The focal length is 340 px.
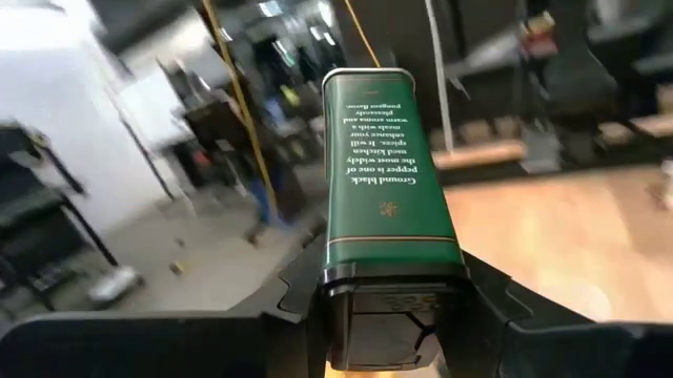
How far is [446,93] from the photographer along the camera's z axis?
3.195ft

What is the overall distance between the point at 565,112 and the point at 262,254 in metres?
2.436

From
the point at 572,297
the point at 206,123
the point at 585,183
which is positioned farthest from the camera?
the point at 206,123

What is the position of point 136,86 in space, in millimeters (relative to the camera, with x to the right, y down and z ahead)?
(-2215, -1158, 3675)

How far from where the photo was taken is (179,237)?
12.106ft

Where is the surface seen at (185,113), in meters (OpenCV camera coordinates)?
(-1.167, -0.598, 2.567)

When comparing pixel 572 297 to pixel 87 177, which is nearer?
pixel 572 297

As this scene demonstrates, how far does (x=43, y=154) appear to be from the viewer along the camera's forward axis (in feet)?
8.525

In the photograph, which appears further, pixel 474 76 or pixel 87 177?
pixel 87 177

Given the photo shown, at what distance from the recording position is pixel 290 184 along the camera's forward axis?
3.095 metres

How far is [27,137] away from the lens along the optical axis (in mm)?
2530

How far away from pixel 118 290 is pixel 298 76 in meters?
2.612

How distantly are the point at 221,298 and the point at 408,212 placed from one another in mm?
2459

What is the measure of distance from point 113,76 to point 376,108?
4653mm

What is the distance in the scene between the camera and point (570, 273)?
37.0 cm

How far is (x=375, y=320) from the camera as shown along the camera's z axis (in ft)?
0.252

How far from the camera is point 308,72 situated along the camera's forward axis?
11.818ft

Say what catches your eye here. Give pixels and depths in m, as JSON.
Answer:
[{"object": "dark green spice box", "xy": [388, 167], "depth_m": 0.089}]
